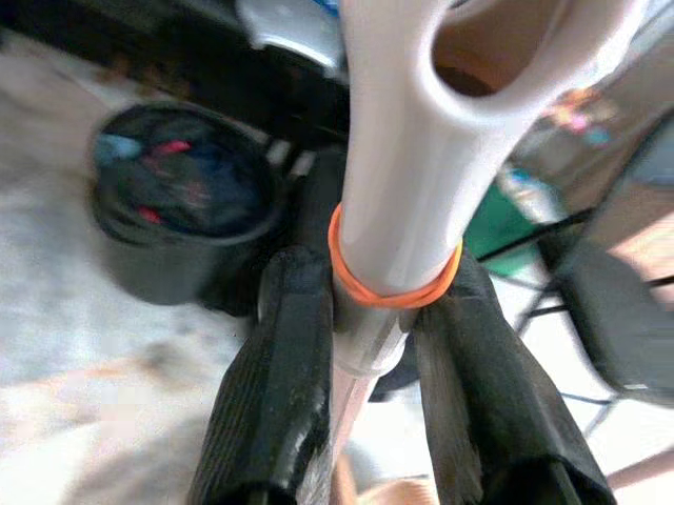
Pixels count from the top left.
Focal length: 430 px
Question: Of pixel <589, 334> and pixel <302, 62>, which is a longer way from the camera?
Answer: pixel <589, 334>

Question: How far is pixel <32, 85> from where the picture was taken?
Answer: 891 millimeters

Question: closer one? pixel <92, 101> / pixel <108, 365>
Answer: pixel <108, 365>

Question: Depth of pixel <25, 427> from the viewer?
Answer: 608 millimeters

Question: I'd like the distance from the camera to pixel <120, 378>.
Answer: 706 millimeters

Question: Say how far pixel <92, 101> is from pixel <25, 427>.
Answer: 684 millimeters

